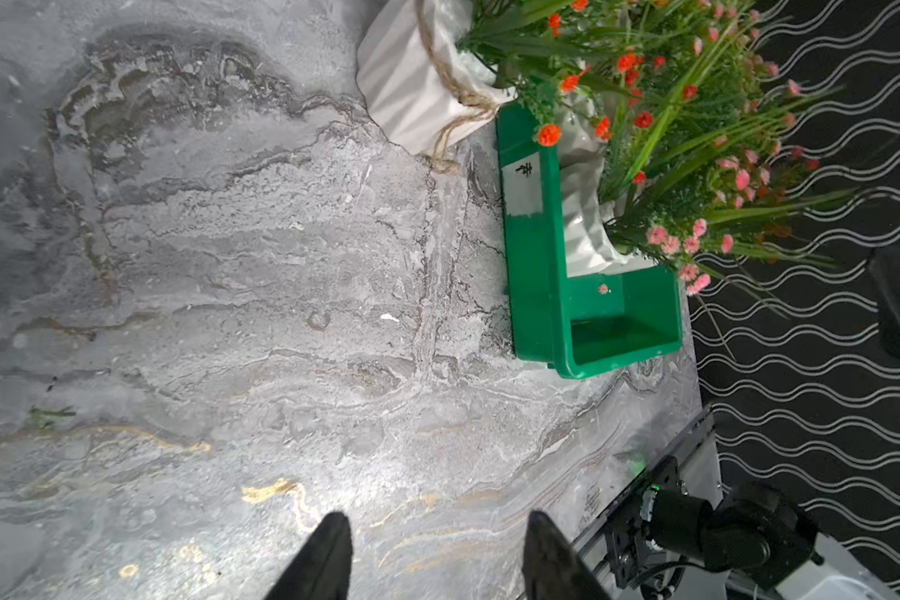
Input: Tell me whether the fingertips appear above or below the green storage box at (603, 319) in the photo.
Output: below
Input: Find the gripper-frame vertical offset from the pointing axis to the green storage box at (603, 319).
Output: down 117 mm
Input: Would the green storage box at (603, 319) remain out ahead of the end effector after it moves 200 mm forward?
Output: yes
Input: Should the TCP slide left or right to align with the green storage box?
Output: right
